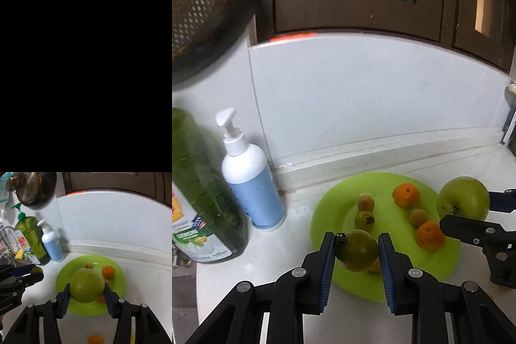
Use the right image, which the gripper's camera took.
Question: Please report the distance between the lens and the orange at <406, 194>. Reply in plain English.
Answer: That's 10.7 inches.

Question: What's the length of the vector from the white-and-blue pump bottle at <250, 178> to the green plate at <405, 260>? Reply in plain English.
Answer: I get 7.2 inches.

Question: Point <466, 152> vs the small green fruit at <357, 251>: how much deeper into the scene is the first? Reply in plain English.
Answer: By about 13.1 inches.

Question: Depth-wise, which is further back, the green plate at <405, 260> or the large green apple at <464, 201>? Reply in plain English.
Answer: The large green apple is more distant.

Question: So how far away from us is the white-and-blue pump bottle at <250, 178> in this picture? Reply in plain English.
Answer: It's about 7.6 inches away.

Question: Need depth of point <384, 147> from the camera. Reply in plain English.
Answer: Depth: 14.0 inches.

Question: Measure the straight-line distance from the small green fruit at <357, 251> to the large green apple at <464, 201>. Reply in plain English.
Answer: Close to 3.7 inches.

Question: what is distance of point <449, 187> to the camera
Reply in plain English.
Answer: That's 5.5 inches.

